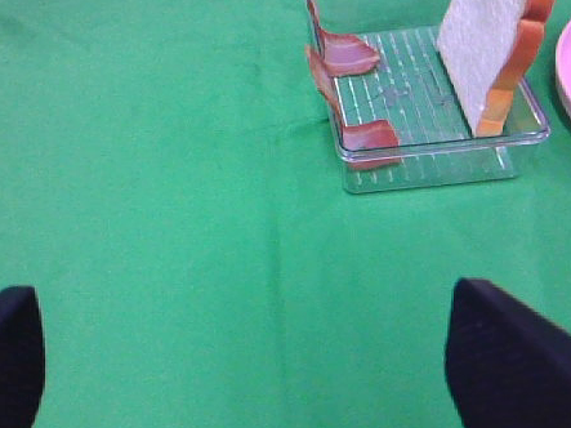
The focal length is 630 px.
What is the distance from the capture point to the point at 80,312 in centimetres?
39.8

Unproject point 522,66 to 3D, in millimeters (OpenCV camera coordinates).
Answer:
(151, -95, 414)

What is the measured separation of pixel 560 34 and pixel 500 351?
1.645ft

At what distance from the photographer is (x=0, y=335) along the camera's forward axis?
10.0 cm

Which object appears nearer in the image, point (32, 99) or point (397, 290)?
point (397, 290)

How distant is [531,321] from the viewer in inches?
4.09

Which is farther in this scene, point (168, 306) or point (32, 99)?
point (32, 99)

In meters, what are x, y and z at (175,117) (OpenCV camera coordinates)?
(-0.087, -0.076, 0.495)

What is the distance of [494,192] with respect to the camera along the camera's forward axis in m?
0.441

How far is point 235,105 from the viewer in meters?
0.501

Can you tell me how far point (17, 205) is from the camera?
449 millimetres

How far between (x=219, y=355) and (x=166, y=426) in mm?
48

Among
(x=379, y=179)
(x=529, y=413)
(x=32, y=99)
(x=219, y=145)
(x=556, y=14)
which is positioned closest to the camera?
(x=529, y=413)

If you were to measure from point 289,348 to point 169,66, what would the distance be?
274mm

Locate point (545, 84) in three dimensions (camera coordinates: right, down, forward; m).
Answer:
(0.199, -0.100, 0.500)

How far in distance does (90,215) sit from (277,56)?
8.29 inches

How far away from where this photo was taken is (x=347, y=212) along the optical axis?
0.436 meters

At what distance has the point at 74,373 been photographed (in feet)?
1.231

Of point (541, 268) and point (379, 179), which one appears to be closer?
point (541, 268)

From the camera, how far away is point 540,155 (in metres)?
0.460

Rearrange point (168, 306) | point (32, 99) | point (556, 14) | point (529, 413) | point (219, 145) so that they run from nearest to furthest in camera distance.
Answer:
1. point (529, 413)
2. point (168, 306)
3. point (219, 145)
4. point (32, 99)
5. point (556, 14)

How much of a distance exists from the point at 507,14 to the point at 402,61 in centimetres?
12.3
